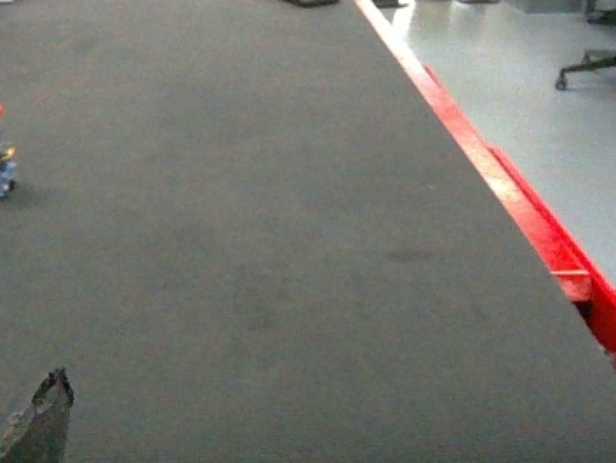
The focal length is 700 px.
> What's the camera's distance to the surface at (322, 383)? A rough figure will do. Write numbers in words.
forty-two centimetres
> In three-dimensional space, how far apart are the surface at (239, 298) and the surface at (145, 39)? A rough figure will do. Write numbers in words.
sixty-eight centimetres
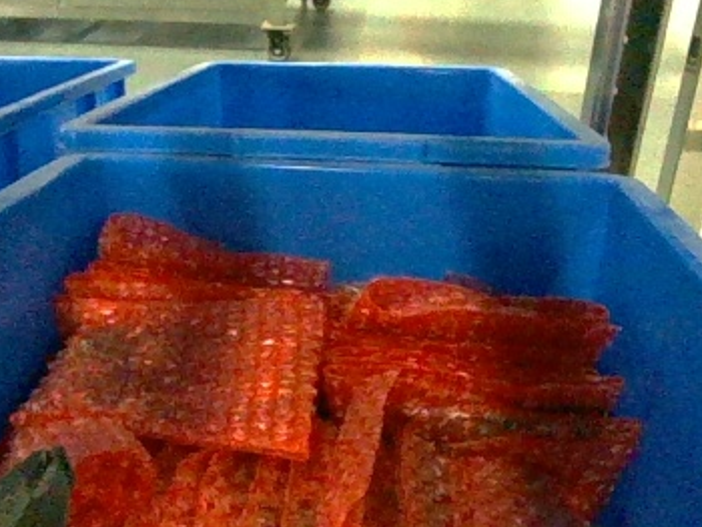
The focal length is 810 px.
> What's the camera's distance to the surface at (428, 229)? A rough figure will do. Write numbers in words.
fifty-one centimetres
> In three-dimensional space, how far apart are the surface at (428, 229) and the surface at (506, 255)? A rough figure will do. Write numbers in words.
five centimetres
